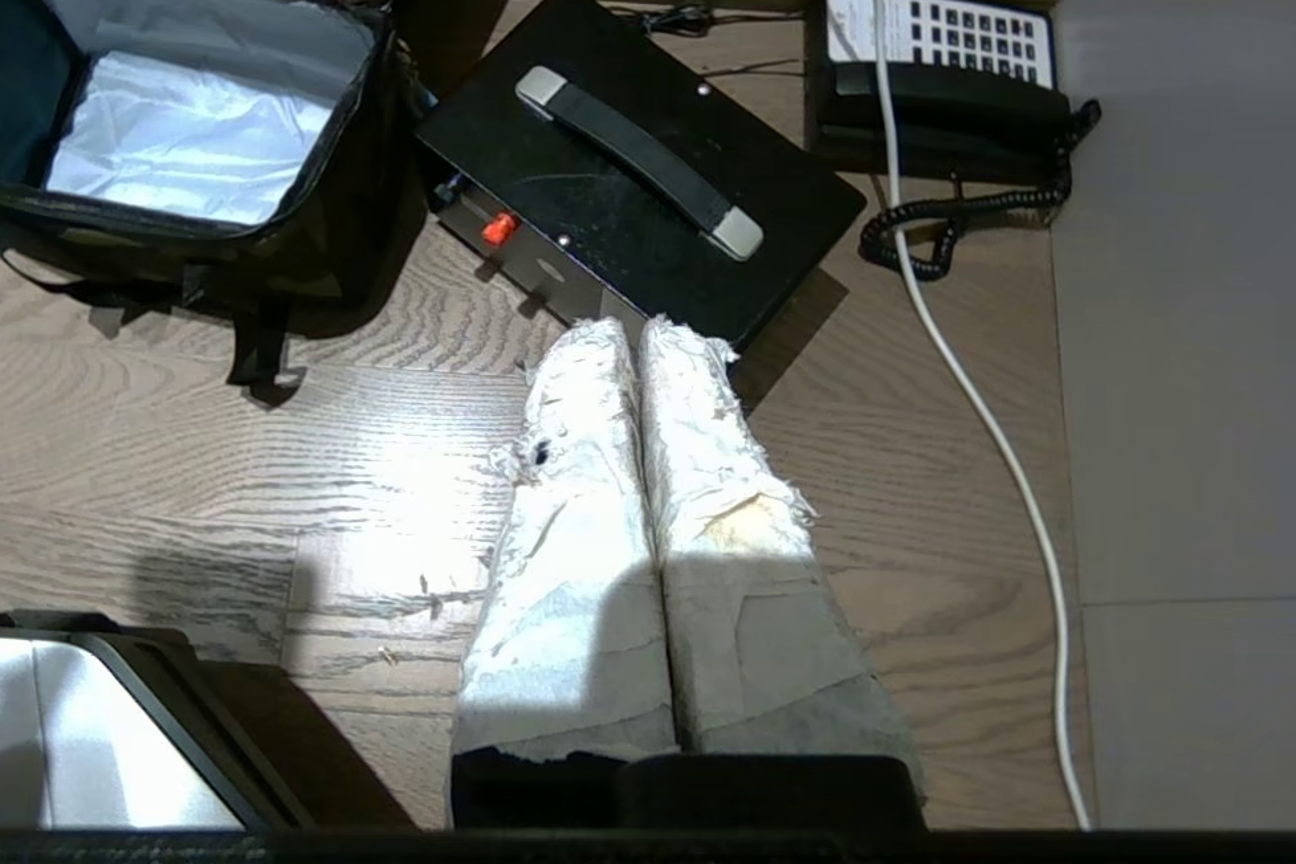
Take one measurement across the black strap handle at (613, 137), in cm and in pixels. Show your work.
True size ~ 20.2 cm
Opposite edges: (526, 72), (758, 246)
Apparent size = sqrt((758 - 526)**2 + (246 - 72)**2) = 290 px
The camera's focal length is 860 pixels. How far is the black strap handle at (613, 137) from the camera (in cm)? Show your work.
Distance = focal length * true size / apparent size = 860 * 20.2 / 290 = 59.9 cm
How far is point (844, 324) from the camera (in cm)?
70.9
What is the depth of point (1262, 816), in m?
0.491
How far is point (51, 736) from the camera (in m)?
0.442
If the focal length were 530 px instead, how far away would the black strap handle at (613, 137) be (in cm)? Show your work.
Distance = focal length * true size / apparent size = 530 * 20.2 / 290 = 36.9 cm
